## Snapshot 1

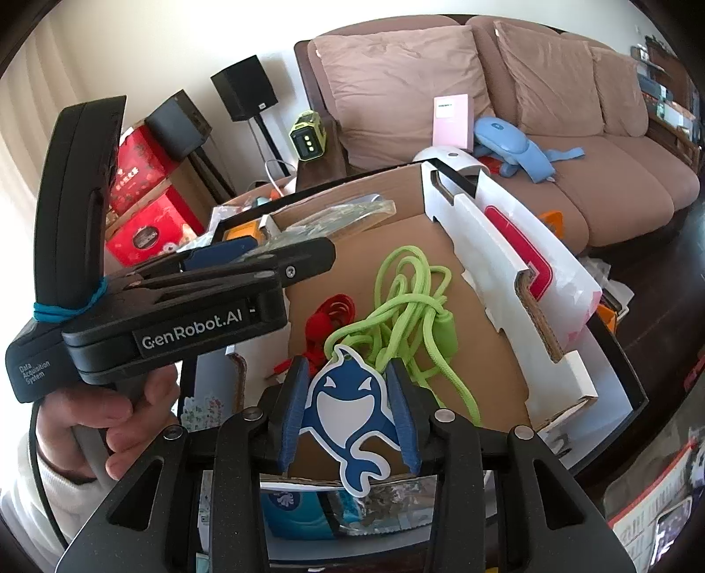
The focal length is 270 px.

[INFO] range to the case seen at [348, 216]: 15.9 cm
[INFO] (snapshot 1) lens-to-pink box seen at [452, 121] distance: 60.3 cm
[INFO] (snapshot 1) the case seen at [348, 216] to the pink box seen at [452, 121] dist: 68.4 cm
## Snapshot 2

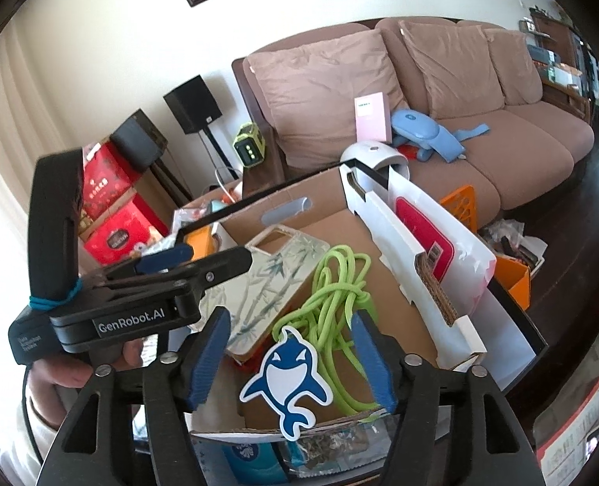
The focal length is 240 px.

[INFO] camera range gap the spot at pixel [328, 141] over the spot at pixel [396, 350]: 68.9 cm
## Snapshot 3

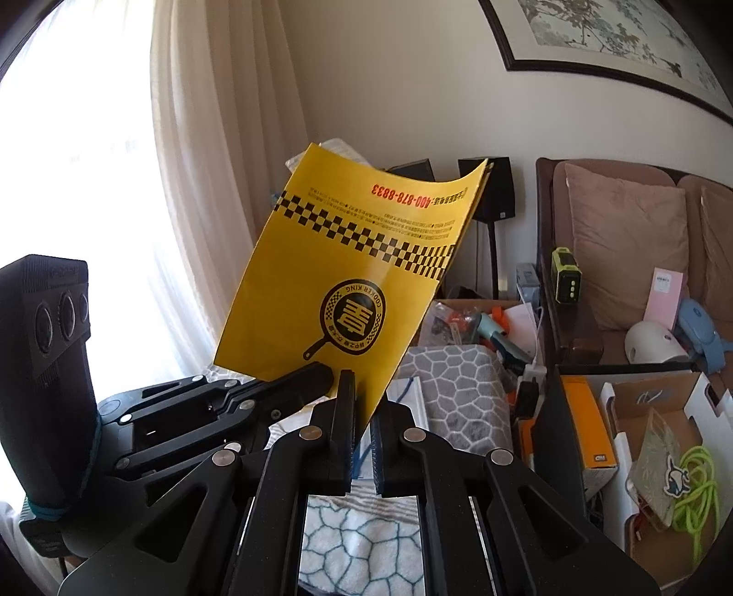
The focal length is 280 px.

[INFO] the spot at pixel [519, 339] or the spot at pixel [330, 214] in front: the spot at pixel [330, 214]
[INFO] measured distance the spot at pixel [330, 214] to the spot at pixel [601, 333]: 56.0 cm
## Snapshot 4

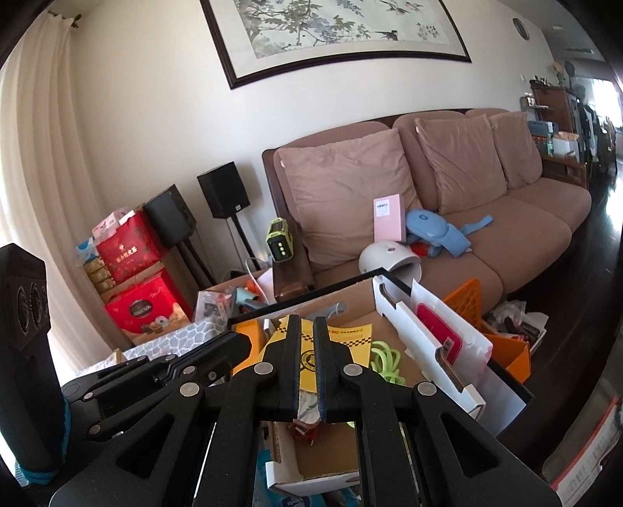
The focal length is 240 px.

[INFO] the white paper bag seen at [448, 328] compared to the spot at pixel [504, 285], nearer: the white paper bag seen at [448, 328]
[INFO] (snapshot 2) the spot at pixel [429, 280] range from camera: 14.6 cm
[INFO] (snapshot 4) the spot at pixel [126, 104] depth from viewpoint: 81.5 cm
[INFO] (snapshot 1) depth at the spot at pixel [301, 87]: 85.6 cm
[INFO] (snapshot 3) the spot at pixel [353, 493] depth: 25.8 cm
